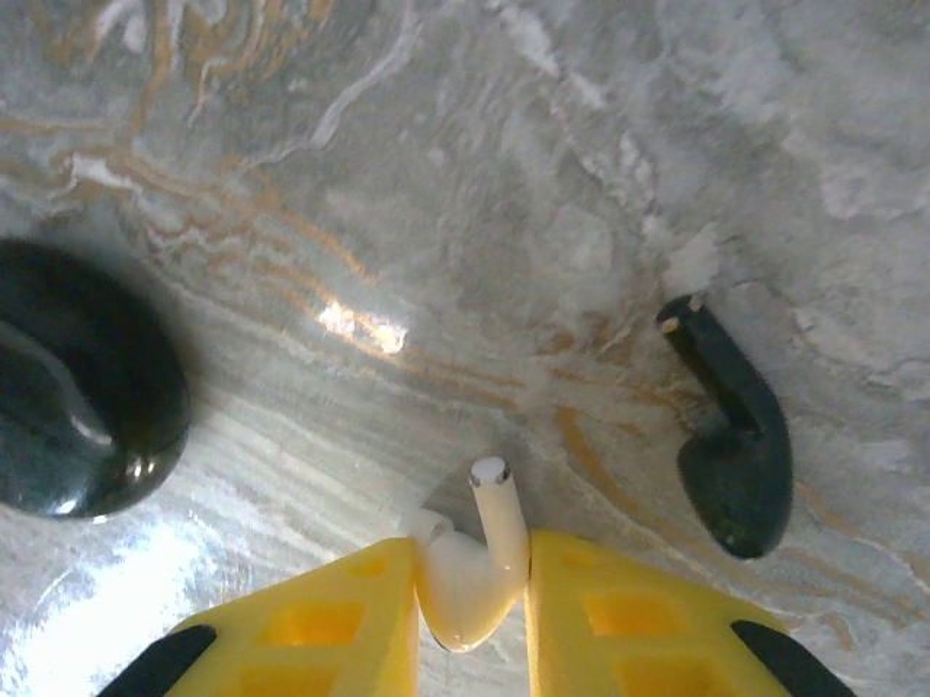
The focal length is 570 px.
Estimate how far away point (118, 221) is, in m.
0.087
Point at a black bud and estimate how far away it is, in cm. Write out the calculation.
Position in the image: (734, 443)
Endpoints: (714, 316), (749, 558)
Span in the image = sqrt((749 - 714)^2 + (558 - 316)^2) = 245 px
Actual span: about 2.9 cm
Depth = focal length * actual span / span in the image = 570 * 2.9 / 245 = 6.7 cm
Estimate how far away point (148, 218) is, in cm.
8.5
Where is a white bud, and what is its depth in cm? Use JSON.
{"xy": [465, 593], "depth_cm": 8.6}
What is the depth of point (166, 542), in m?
0.123
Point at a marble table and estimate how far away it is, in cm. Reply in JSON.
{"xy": [480, 174], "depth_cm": 7.0}
